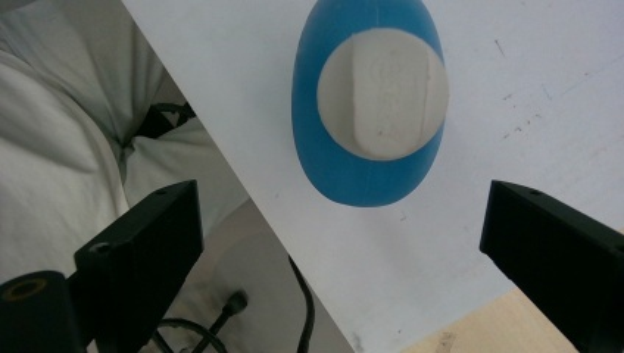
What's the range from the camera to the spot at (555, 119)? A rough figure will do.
10 inches, roughly.
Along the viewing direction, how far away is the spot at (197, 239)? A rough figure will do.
Looks like 4 inches.
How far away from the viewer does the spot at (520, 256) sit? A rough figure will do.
Looks like 3 inches.
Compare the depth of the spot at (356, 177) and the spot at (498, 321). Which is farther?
The spot at (498, 321), it's more distant.
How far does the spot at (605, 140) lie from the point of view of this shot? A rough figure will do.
Its depth is about 10 inches.
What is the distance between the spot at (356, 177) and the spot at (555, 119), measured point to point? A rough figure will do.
About 9 inches.
